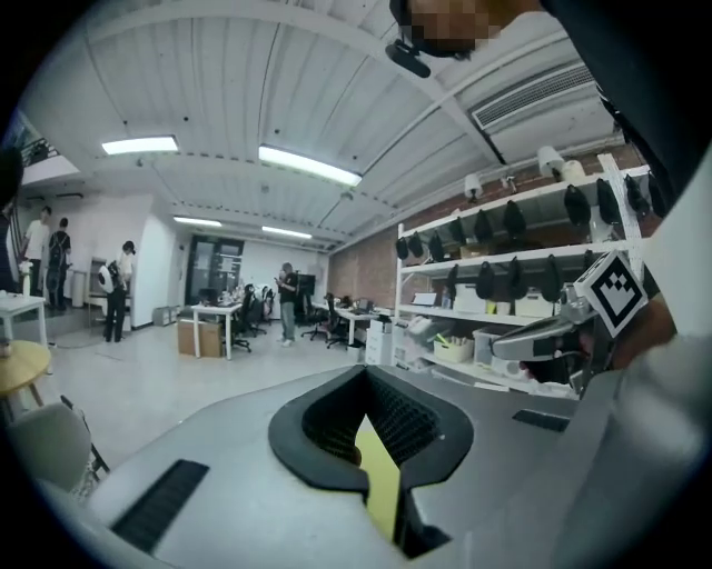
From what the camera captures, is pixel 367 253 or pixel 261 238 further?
pixel 261 238

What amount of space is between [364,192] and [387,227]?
82.8 cm

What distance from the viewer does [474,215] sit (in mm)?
1160

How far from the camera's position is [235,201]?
2896 mm

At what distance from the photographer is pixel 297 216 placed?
3.723 metres

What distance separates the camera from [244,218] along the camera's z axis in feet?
11.482

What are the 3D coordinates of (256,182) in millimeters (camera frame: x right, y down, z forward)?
(-1790, -1722, 2353)

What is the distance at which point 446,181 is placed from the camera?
7.153ft

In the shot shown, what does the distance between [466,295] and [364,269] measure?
288.1 cm

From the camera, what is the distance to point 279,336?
11.912ft

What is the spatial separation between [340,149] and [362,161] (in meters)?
0.342

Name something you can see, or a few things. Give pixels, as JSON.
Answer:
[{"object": "cloth", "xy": [382, 478]}]

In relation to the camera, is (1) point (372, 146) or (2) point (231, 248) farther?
(2) point (231, 248)

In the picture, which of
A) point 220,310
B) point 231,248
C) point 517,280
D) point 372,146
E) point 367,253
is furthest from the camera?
point 231,248

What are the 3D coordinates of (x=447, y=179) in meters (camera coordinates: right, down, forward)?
(1.293, -1.559, 2.125)

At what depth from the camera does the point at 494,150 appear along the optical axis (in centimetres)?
120.8

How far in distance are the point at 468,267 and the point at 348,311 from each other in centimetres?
252.9

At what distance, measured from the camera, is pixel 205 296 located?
6.824 ft
